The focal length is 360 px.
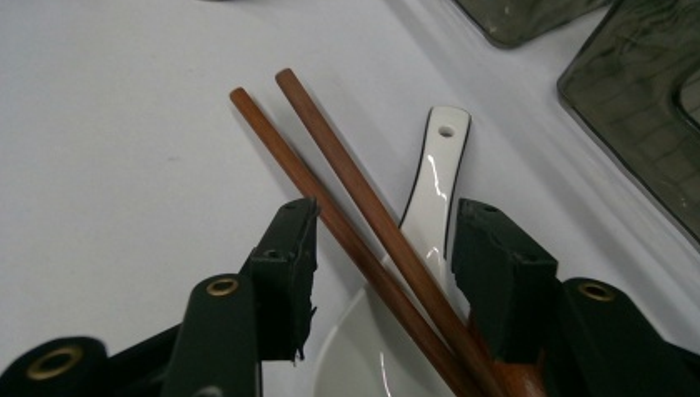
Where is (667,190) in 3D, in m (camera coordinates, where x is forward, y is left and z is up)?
(0.128, -0.113, 0.003)

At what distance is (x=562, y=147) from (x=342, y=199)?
9.2cm

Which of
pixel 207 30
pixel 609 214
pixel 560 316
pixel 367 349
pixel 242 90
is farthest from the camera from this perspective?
pixel 207 30

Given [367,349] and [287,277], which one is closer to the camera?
[287,277]

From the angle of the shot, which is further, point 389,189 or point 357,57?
point 357,57

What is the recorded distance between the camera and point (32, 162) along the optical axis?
0.156 m

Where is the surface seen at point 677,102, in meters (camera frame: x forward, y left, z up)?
(0.113, -0.102, 0.030)

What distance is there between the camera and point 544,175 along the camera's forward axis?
141 millimetres

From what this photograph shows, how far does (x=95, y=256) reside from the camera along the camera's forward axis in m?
0.137

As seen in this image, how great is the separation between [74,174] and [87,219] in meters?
0.024

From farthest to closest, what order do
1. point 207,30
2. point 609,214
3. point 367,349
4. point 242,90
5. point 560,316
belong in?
1. point 207,30
2. point 242,90
3. point 609,214
4. point 367,349
5. point 560,316

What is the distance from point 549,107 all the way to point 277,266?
0.140 meters

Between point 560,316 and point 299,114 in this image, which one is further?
point 299,114

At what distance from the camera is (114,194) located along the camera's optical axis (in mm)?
148

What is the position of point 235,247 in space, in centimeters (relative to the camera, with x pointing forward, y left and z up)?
(13.6, 4.3, -1.8)

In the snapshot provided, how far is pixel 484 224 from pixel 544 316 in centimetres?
2.2

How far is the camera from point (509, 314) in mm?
69

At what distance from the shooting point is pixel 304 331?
0.259 feet

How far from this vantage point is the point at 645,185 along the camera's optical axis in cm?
13.5

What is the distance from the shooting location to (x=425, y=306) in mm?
112

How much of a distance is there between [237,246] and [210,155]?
0.043 m

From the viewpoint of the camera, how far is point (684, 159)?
118mm

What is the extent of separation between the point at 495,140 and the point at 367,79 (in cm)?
6.2
